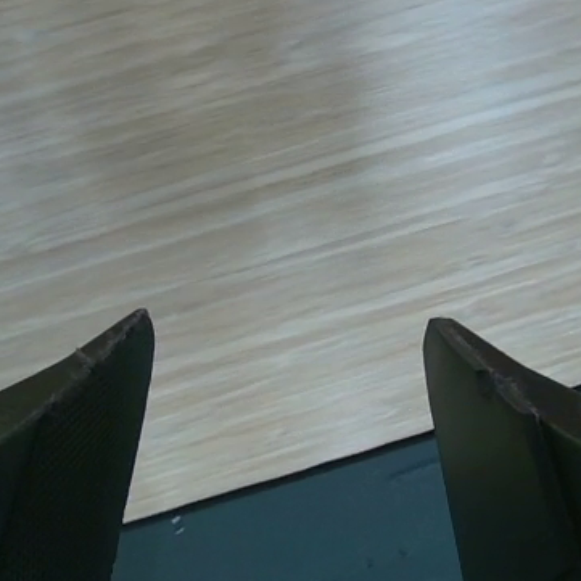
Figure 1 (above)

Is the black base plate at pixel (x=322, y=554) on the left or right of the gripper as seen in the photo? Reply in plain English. From the hand's current position, the black base plate at pixel (x=322, y=554) is to the right.
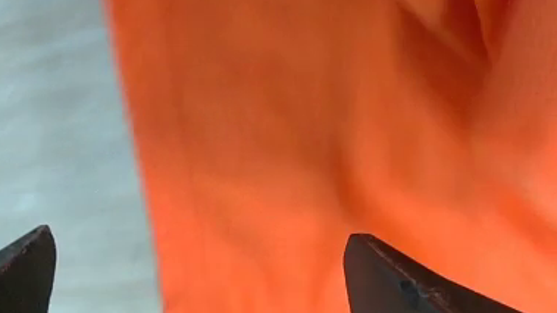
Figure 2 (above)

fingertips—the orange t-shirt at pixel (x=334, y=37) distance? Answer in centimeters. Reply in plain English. Distance from the fingertips to the orange t-shirt at pixel (x=334, y=37): 6.1 centimeters.
